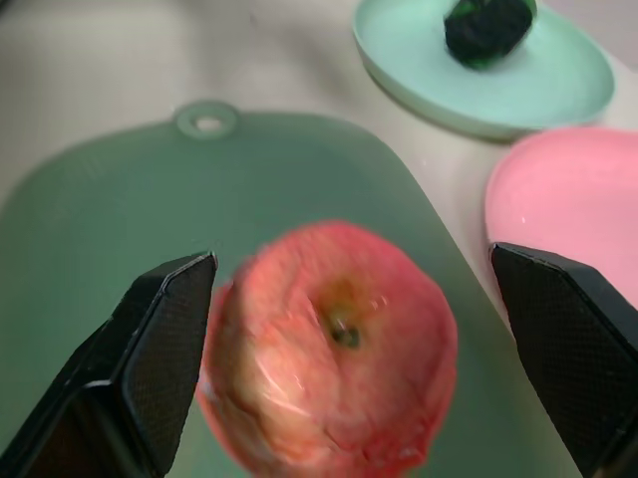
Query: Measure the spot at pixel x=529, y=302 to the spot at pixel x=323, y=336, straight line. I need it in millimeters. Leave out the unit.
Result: 46
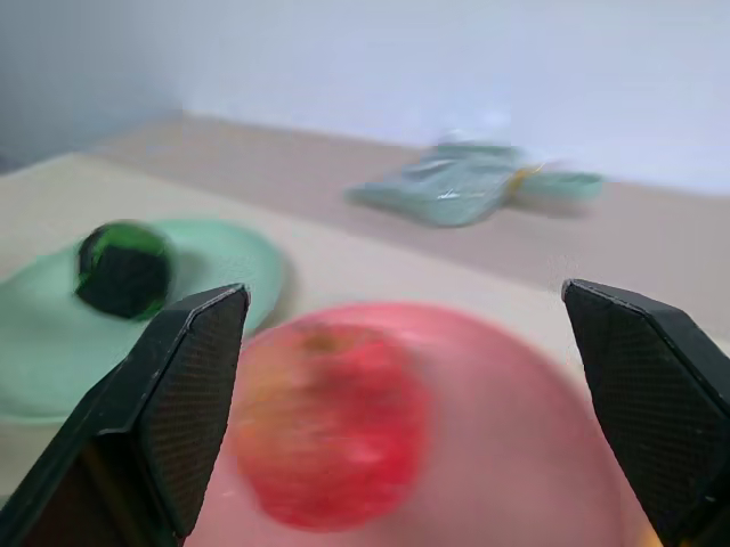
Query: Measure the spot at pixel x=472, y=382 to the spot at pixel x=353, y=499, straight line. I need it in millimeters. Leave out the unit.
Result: 78
